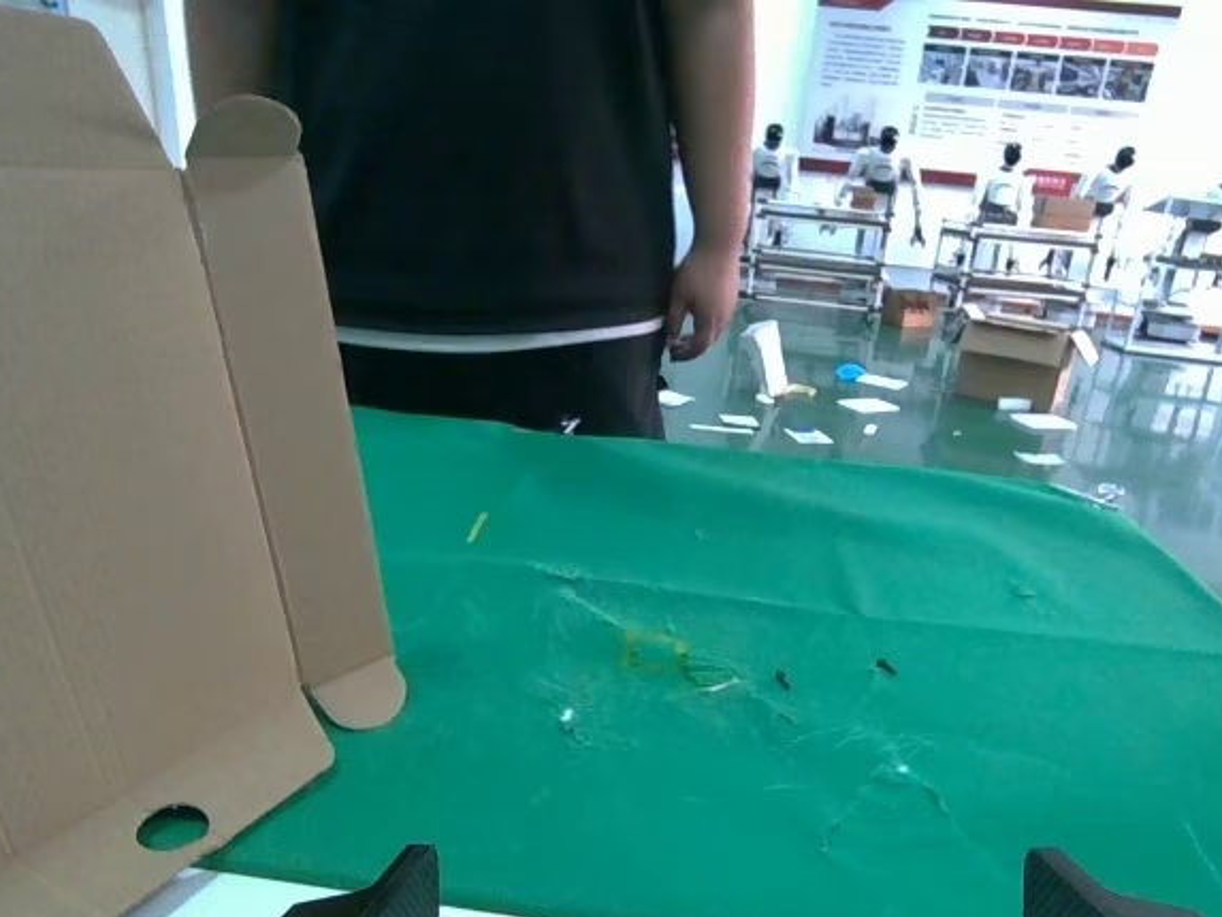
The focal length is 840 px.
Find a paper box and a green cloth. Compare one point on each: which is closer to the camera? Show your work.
Paper box: at (1060, 214), depth: about 553.0 cm
Green cloth: at (758, 702), depth: about 43.9 cm
Compare the depths: 43.9 < 553.0
Answer: green cloth
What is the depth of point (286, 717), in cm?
37.9
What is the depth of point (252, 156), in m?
0.326
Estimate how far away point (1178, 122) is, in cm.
547.3
